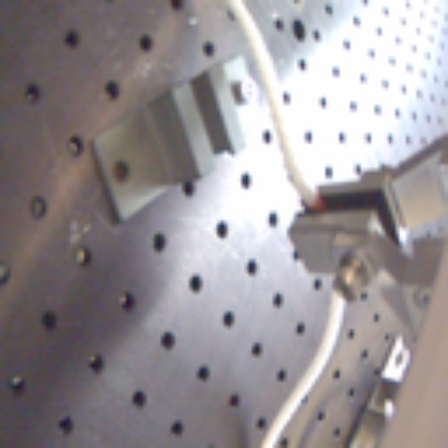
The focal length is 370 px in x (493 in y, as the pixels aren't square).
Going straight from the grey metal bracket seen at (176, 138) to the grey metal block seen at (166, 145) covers 11 mm.
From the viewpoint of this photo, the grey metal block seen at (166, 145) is 153 mm away.
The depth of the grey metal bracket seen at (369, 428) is 259 mm.
